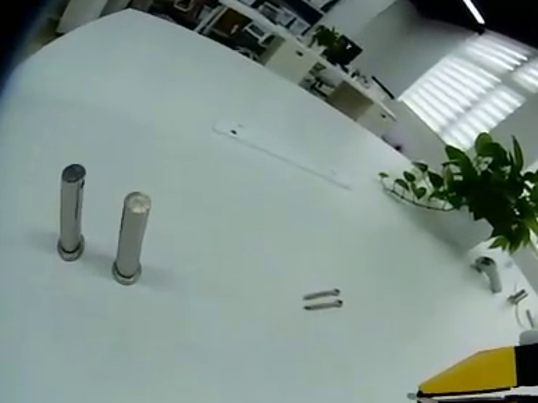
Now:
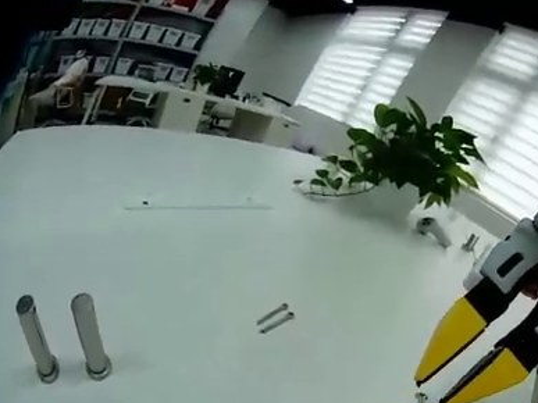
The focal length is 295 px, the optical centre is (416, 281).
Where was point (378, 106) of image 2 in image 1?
[482, 134]
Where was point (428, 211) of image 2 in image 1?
[491, 252]
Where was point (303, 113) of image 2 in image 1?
[403, 110]
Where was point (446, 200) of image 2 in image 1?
[512, 248]
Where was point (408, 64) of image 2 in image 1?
[516, 102]
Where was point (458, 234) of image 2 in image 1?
[509, 283]
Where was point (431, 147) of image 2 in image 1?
[518, 194]
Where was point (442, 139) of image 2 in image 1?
[531, 189]
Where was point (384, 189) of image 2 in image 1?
[460, 215]
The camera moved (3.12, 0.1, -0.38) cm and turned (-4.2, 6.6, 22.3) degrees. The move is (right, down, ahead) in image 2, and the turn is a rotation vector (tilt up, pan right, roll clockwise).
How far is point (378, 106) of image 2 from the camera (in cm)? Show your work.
Match in image 1: (482, 134)
Lens distortion: too large to triangulate
Depth by eye ≈ 77.1 cm
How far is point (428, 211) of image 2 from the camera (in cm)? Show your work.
Match in image 1: (491, 252)
Lens distortion: small
With the camera's turn undone = (491, 252) rotated by (4.2, -6.6, -22.3) degrees = (437, 212)
Shift in x = 437 - 428 = 9 px, too small to triangulate
Depth by eye ≈ 131.0 cm
